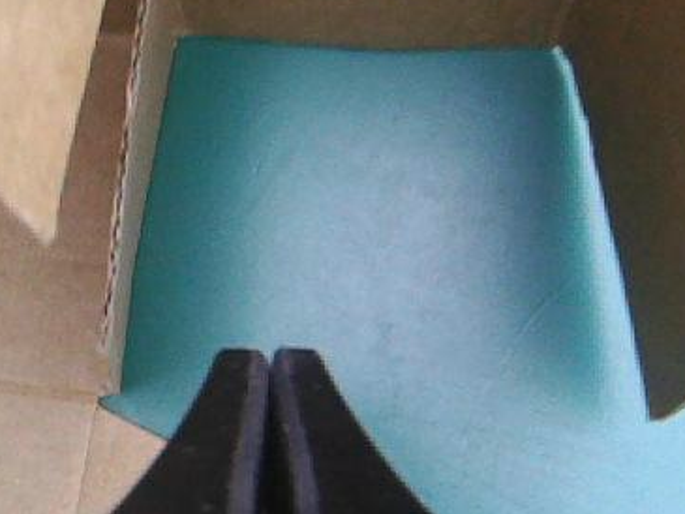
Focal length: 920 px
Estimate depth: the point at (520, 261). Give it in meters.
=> Approximately 0.243 meters.
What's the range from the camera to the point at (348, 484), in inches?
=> Roughly 3.5 inches from the viewpoint.
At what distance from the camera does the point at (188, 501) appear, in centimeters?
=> It's 8.4 centimeters away.
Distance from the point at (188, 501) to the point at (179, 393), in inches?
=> Estimated: 6.2 inches.
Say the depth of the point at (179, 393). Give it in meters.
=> That's 0.238 meters.
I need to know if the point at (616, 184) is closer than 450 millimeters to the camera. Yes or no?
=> yes
